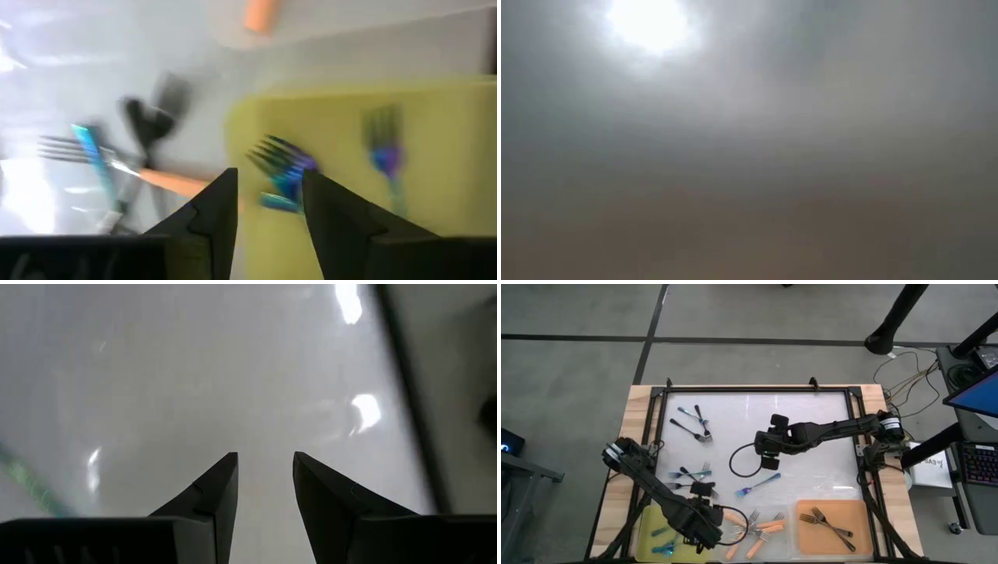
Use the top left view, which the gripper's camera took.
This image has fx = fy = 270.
Q: How far do I shift left or right to line up with the yellow tray @ <452, 123>?
A: 147 millimetres right
Q: Does the TCP fall short of the iridescent blue fork @ <281, 173> after 200 millimetres along its heading? True or false?
A: false
Q: How far ahead along the tool axis is the yellow tray @ <452, 123> from the TCP?
A: approx. 99 millimetres
Q: Give the lateral move that would center the gripper on the iridescent blue fork @ <281, 173>.
A: 21 millimetres right
